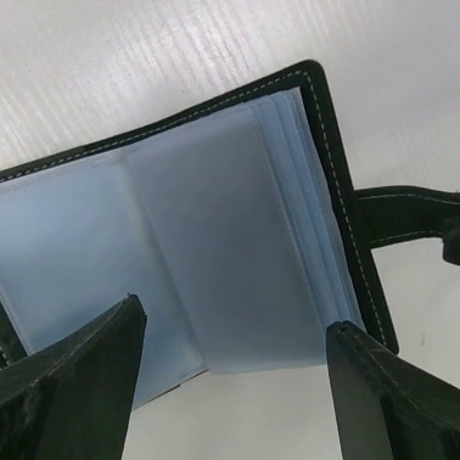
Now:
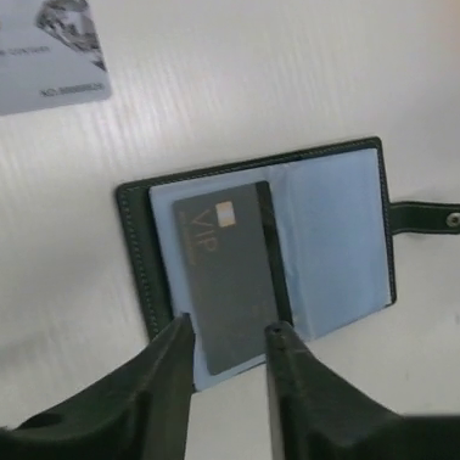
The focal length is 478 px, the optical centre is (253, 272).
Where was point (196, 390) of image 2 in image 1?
on the gripper
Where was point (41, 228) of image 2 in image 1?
out of view
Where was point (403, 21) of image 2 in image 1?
out of view
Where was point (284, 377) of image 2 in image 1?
on the gripper
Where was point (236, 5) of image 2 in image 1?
out of view
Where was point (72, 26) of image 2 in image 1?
out of view
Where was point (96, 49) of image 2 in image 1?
out of view
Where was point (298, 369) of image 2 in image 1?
on the gripper
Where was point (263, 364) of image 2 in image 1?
on the gripper
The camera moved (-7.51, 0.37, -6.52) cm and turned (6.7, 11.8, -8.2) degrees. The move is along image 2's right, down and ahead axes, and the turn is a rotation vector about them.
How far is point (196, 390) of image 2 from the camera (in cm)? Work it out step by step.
Same point in image 1: it moves with the camera, so can't triangulate
Depth by eye ≈ 9.7 cm
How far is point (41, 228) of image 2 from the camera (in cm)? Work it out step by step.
Same point in image 1: out of view, so can't triangulate
Depth by eye ≈ 19.1 cm
